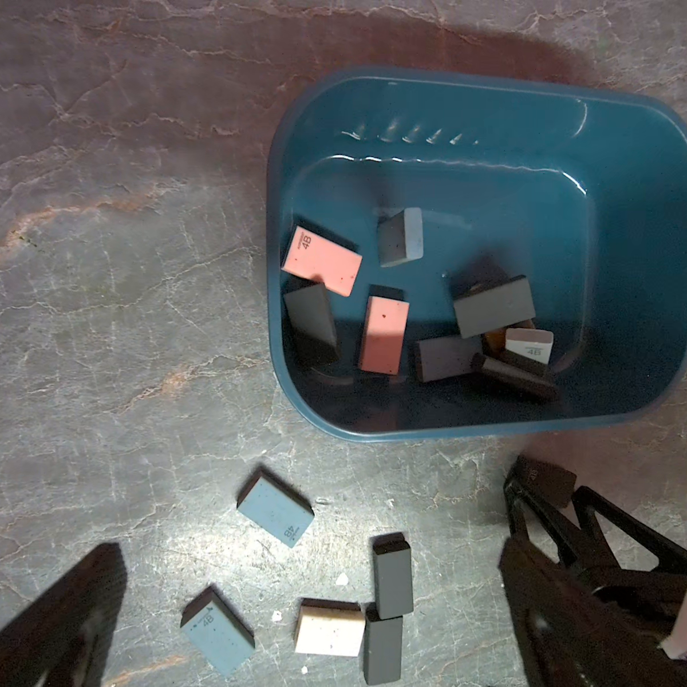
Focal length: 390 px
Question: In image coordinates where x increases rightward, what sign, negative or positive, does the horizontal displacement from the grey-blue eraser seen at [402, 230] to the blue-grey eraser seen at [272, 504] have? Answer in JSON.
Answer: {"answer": "negative"}

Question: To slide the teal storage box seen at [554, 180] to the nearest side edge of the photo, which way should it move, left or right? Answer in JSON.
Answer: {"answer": "right"}

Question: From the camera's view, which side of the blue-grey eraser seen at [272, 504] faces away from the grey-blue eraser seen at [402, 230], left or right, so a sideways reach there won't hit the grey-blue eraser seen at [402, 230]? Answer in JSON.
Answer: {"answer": "left"}

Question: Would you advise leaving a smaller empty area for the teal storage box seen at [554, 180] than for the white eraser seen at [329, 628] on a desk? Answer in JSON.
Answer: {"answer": "no"}

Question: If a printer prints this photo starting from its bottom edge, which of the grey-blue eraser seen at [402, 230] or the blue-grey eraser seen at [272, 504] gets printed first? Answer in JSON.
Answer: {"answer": "the blue-grey eraser"}

